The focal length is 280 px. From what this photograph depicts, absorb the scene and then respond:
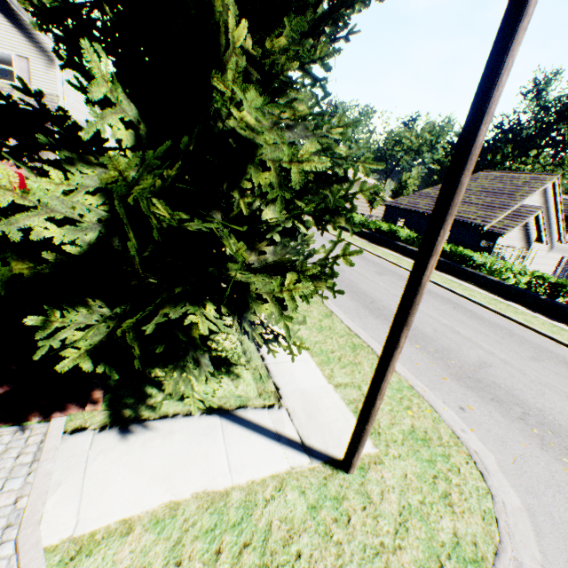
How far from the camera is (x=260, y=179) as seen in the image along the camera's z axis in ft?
10.1

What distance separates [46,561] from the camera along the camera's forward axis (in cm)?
265

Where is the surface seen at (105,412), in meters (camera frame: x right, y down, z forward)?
(-2.68, 1.92, 4.25)

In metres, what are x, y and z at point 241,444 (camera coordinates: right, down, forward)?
(-0.62, 2.35, 4.17)

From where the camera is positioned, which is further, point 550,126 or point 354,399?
point 550,126

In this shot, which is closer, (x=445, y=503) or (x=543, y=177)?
(x=445, y=503)

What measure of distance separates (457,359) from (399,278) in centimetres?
810

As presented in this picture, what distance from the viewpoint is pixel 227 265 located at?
2904 mm

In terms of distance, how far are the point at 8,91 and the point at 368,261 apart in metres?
23.7

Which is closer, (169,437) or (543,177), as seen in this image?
(169,437)

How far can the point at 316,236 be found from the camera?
23.3 meters

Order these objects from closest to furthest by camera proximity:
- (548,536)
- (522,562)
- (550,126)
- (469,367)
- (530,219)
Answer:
(522,562) → (548,536) → (469,367) → (530,219) → (550,126)

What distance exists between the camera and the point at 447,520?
3.71 m

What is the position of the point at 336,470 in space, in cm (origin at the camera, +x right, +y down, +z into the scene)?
(76, 267, 407)

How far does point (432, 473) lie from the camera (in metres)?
4.32

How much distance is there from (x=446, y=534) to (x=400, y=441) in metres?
1.33

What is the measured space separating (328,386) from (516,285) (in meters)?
16.9

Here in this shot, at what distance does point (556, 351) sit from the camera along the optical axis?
1007cm

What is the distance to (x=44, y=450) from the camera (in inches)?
141

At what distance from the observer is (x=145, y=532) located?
299 centimetres

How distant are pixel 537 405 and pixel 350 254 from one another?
6.81 metres

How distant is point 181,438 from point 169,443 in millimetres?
169

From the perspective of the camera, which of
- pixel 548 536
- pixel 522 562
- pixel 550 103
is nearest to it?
pixel 522 562
